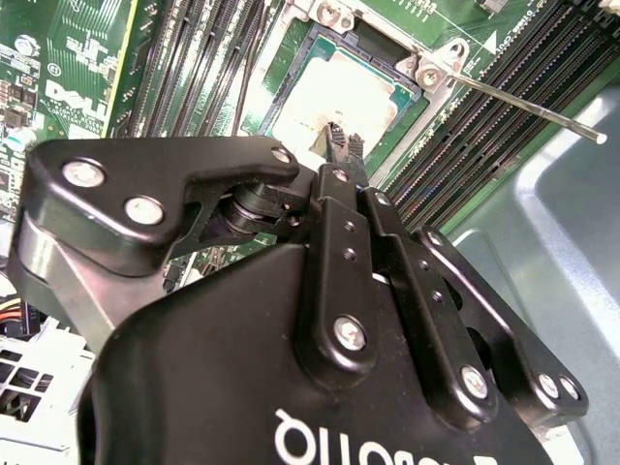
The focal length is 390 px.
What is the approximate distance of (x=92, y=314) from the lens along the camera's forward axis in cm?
6.9

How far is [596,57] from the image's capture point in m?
0.147

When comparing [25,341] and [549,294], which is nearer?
[549,294]

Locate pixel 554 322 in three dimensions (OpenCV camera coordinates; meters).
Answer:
(0.091, 0.033, 0.139)

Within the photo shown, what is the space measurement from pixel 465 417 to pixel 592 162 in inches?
5.45

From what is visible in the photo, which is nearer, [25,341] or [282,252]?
[282,252]

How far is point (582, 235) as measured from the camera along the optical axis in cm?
14.6

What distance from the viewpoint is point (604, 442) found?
112 millimetres

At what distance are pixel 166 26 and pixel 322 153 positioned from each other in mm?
75

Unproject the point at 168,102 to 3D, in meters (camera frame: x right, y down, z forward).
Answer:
(-0.059, -0.055, 0.162)

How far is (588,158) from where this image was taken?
0.517 ft

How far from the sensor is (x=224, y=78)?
0.156m

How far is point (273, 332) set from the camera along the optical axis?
0.227 ft

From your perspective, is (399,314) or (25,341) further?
(25,341)

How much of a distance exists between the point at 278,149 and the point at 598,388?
126 millimetres

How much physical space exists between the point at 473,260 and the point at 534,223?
3.4 centimetres

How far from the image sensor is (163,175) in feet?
0.278

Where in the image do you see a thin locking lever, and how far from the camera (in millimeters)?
(528,106), 113 millimeters
